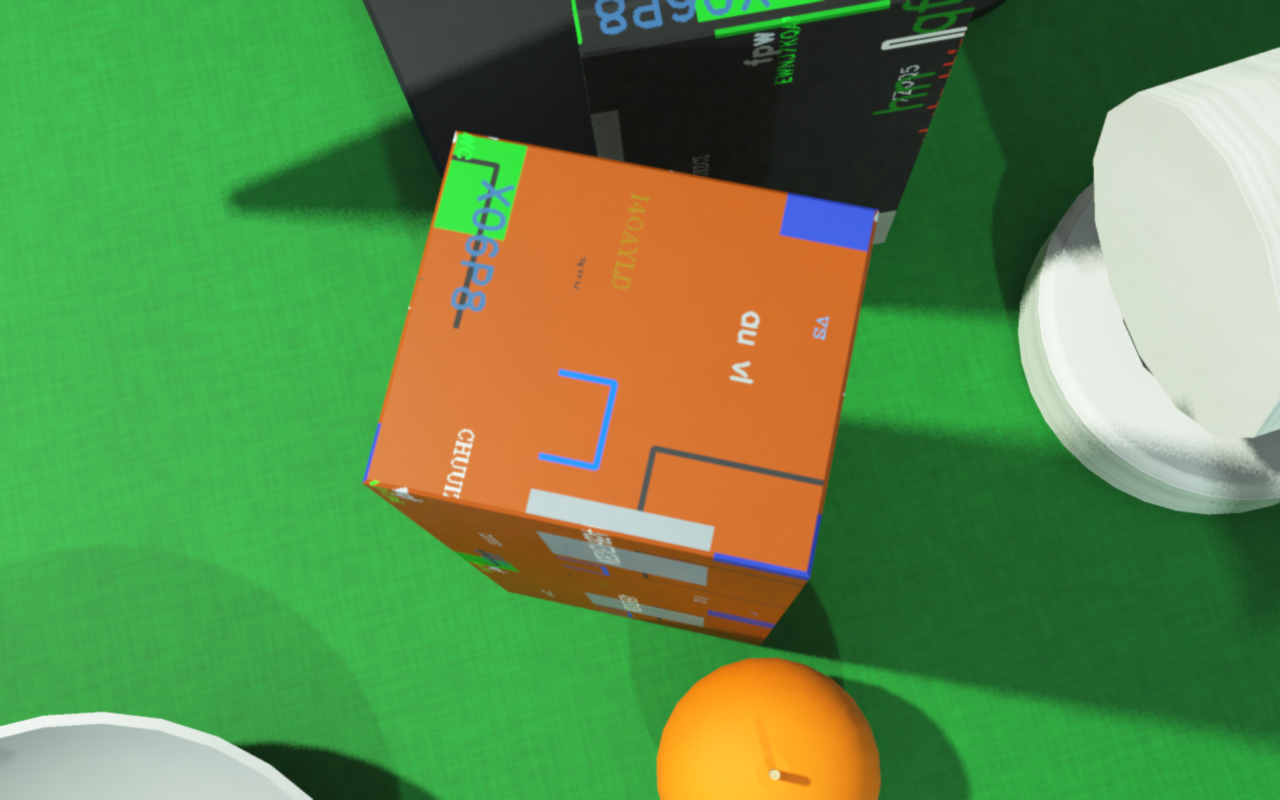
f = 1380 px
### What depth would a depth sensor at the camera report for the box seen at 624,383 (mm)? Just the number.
248

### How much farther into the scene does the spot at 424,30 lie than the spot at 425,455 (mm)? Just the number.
228

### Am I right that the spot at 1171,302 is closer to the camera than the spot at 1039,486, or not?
yes

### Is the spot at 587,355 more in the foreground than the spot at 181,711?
yes

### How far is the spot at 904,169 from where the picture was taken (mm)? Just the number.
399

